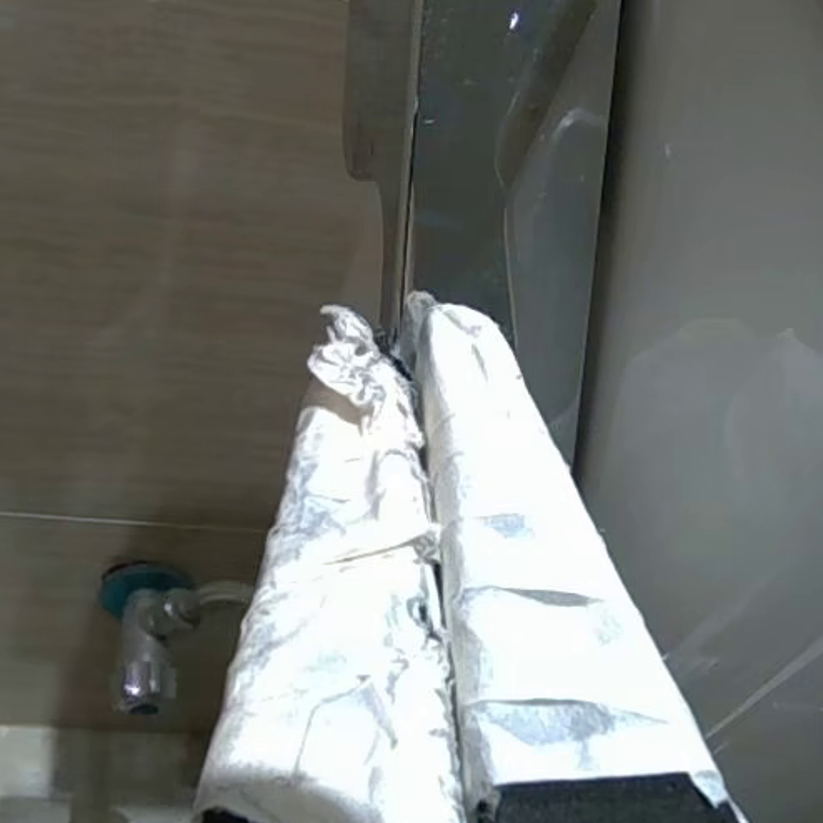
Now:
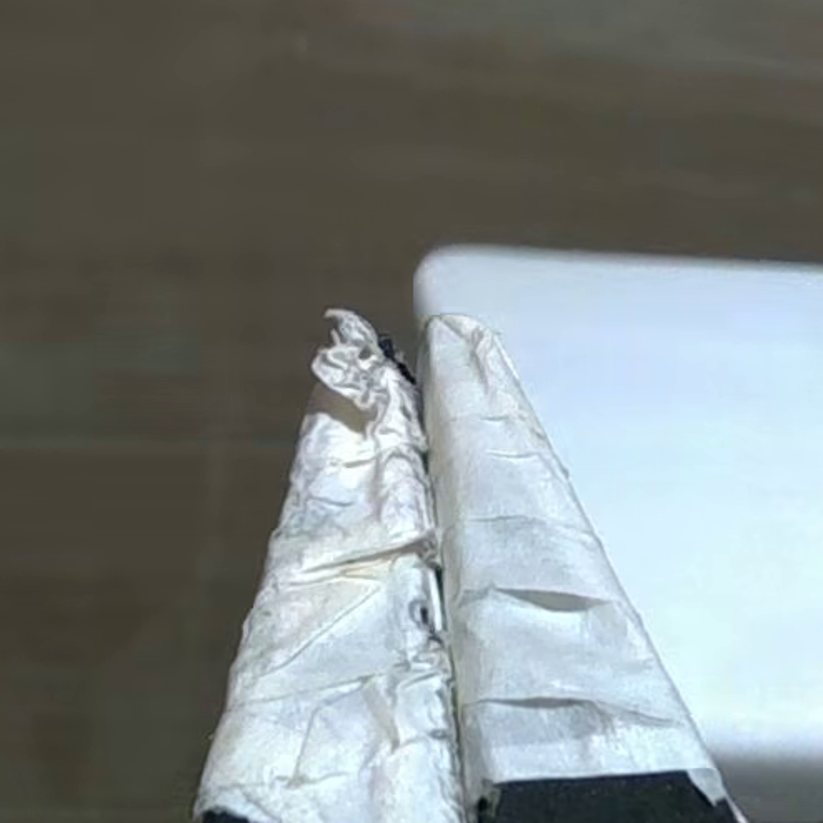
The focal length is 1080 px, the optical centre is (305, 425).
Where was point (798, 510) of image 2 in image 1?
out of view
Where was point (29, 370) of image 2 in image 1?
out of view
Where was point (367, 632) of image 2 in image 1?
moved
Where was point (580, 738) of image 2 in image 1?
on the gripper
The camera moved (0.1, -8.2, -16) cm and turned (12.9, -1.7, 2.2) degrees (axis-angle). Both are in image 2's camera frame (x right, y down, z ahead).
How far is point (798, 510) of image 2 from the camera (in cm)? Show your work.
Match in image 1: out of view, so can't triangulate
Estimated depth ≈ 24.1 cm
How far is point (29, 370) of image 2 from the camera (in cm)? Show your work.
Match in image 1: out of view, so can't triangulate
Estimated depth ≈ 43.1 cm
